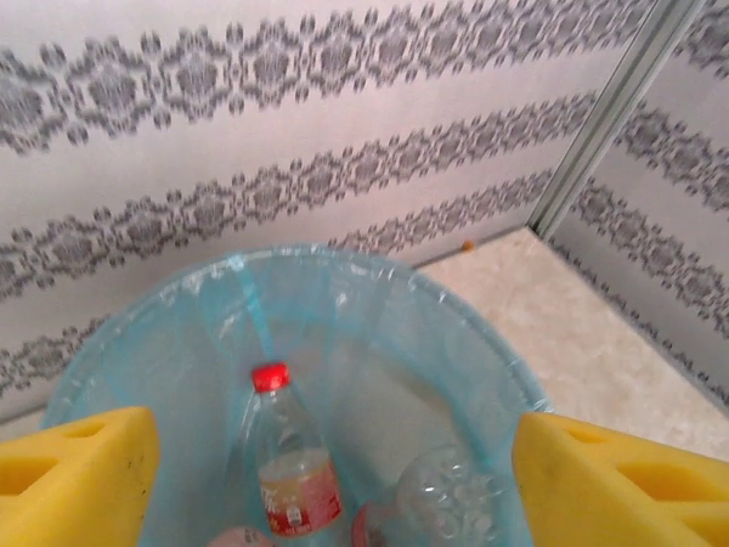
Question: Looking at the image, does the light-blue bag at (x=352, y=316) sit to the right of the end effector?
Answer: Yes.

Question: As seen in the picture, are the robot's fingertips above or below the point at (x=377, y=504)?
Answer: Above.

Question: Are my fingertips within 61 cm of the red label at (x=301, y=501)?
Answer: Yes.

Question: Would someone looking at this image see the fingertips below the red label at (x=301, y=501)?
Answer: No.

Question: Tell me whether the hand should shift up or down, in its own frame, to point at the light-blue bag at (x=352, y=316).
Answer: Down.

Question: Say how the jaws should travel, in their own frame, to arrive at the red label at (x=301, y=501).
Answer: Left by 2.5 cm / down by 25.2 cm / forward by 17.5 cm.

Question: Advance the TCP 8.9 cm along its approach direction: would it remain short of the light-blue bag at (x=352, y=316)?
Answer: Yes.

